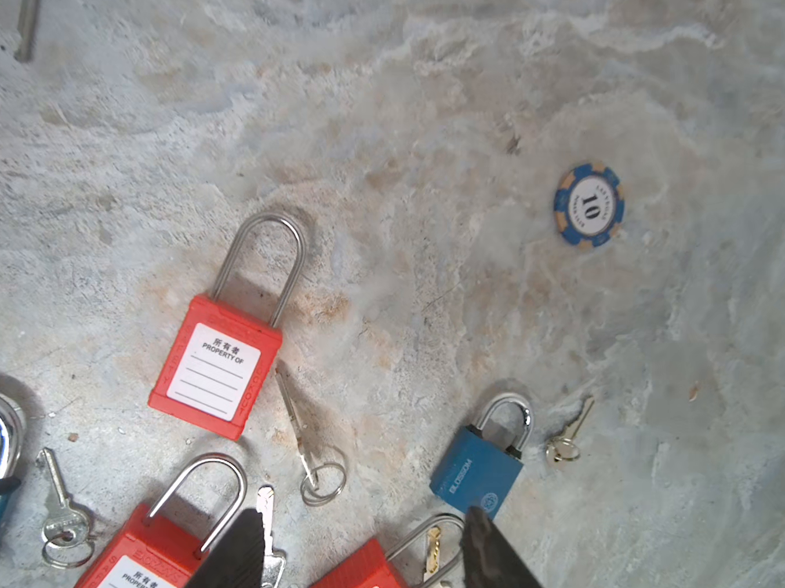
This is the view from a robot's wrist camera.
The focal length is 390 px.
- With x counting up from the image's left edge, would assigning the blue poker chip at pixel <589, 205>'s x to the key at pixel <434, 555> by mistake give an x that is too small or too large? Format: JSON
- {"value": "too large"}
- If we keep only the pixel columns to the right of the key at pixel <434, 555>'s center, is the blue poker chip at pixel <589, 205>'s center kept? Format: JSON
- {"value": "yes"}
